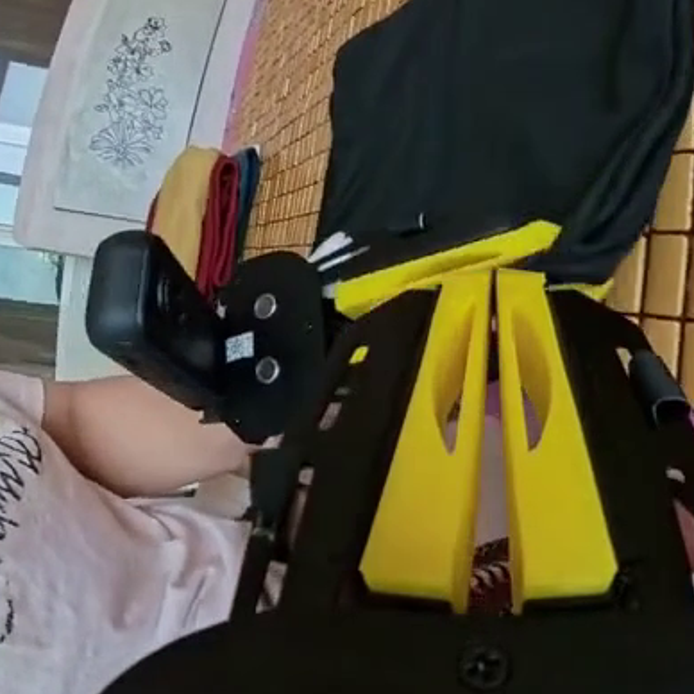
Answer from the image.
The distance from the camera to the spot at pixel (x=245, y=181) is 82.7 cm.
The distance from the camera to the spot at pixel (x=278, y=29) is 91.5 cm.
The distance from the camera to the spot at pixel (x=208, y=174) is 80.4 cm.
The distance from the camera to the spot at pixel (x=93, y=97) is 110.1 cm.
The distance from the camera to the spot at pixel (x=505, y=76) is 26.6 cm.
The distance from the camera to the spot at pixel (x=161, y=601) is 30.3 cm.
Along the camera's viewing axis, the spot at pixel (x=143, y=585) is 30.2 cm out.
